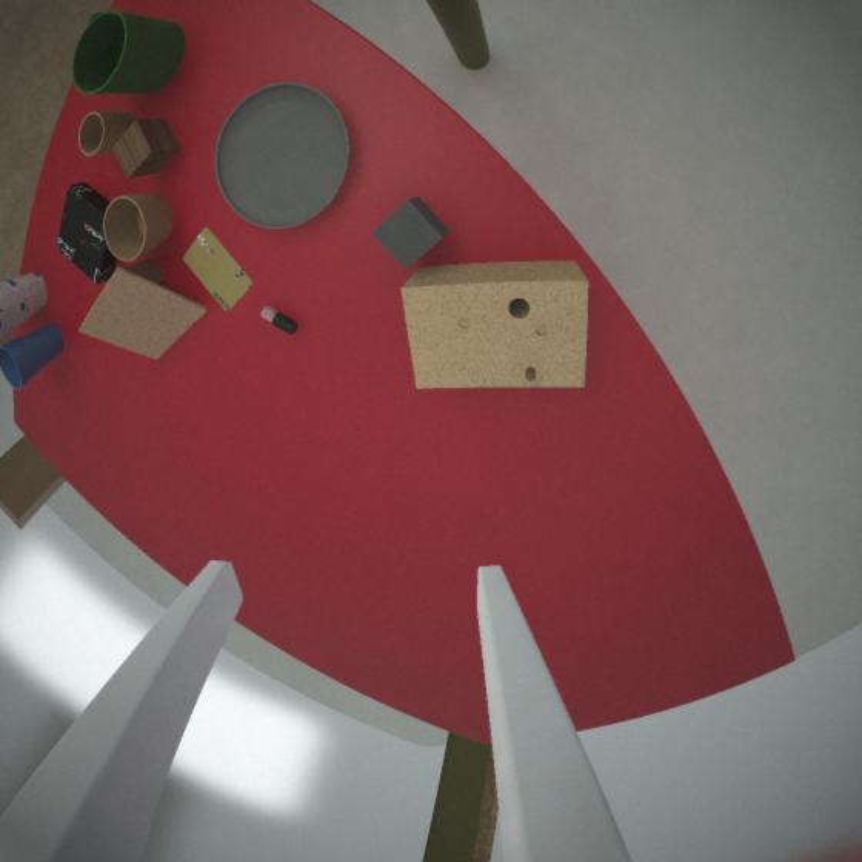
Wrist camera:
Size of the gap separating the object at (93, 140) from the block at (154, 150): 15 millimetres
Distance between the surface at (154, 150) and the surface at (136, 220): 110 millimetres
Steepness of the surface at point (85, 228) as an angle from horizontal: 0 deg
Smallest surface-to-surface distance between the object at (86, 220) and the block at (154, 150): 71 millimetres
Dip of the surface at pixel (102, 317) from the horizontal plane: 40 deg
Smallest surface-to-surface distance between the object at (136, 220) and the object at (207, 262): 32 millimetres
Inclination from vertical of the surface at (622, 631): 90 deg
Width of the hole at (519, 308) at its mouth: 16 millimetres
